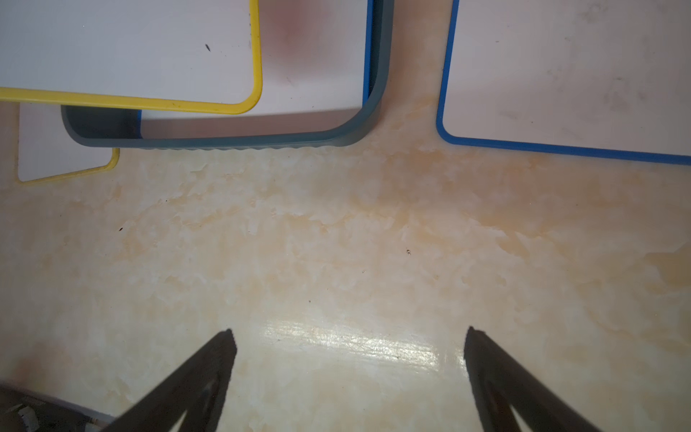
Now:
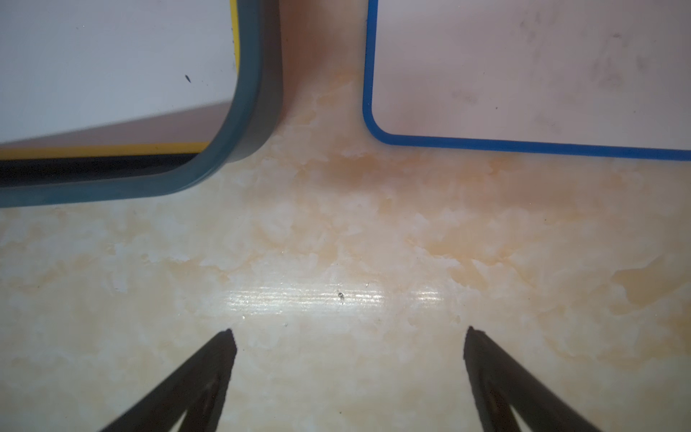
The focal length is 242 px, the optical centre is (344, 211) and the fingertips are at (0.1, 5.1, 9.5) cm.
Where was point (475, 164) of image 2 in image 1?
[517, 160]
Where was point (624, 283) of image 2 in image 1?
[657, 265]
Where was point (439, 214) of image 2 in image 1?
[489, 194]
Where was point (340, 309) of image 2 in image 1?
[407, 263]
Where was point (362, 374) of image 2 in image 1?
[419, 323]
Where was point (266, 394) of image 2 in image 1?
[338, 331]
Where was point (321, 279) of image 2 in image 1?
[394, 237]
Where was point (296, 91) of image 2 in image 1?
[388, 109]
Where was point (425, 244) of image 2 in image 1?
[477, 216]
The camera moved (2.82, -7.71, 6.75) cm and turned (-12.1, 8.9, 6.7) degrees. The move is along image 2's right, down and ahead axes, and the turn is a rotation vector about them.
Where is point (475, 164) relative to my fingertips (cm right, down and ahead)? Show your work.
Same point in image 1: (517, 160)
Lens distortion: small
Without the rotation = (517, 160) rotated by (12.1, -8.9, -6.7) degrees = (466, 93)
Disparity in y = 93 - 164 = -71 px
Pixels from centre = 93 - 211 = -118 px
Depth = (focal length * move down - pixels from centre * move ahead) / disparity = (242 * (-7.71) - (-118) * 6.75) / (-71) = (-1865.82 - (-796.5)) / (-71) = -1069.32 / (-71) = 15.1 cm
Right of the camera: about 8.2 cm
Down from the camera: about -2.7 cm
From the fingertips = (right, down, depth) - fingertips = (8.2, -2.7, 15.1) - (0.1, 5.1, 9.5) = (8.1, -7.8, 5.6) cm
If I closed now, would that point be between the fingertips? no
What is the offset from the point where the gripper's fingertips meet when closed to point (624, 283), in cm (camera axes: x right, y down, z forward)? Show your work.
Same point in image 1: (657, 265)
Lens distortion: small
Without the rotation = (657, 265) rotated by (12.1, -8.9, -6.7) degrees = (572, 180)
Disparity in y = 180 - 283 = -103 px
Pixels from centre = 180 - 211 = -31 px
Depth = (focal length * move down - pixels from centre * move ahead) / disparity = (242 * (-7.71) - (-31) * 6.75) / (-103) = (-1865.82 - (-209.25)) / (-103) = -1656.57 / (-103) = 16.1 cm
Right of the camera: about 18.7 cm
Down from the camera: about 4.5 cm
From the fingertips = (right, down, depth) - fingertips = (18.7, 4.5, 16.1) - (0.1, 5.1, 9.5) = (18.6, -0.6, 6.6) cm
If I closed now, would that point be between the fingertips? no
